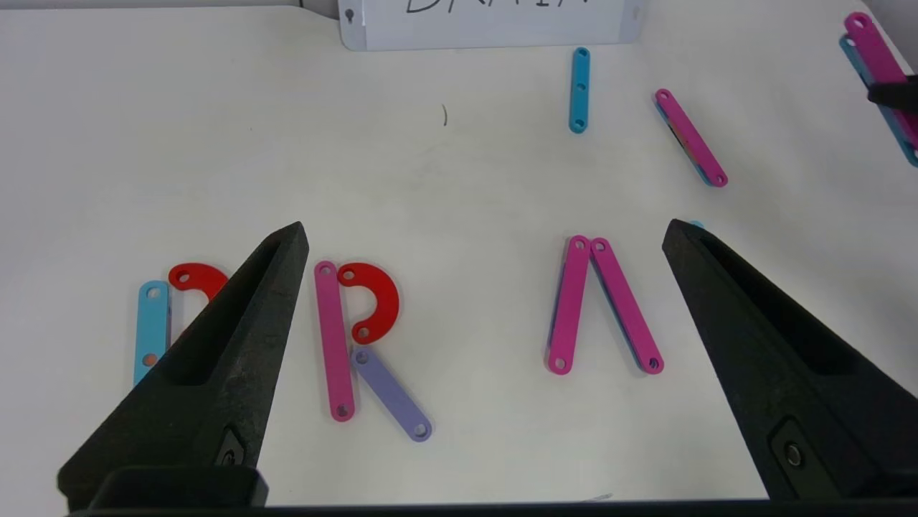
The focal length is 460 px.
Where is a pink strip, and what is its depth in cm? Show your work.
Location: (622, 300)
Endpoints: (595, 239), (656, 373)
Size in pixels = √((656 - 595)² + (373 - 239)²) = 147 px
Actual size ≈ 13.0 cm
Depth = focal length × actual size / size in pixels = 460 × 13.0 / 147 = 40.7 cm
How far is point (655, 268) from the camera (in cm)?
45.0
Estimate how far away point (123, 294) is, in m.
0.361
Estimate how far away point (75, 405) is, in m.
0.325
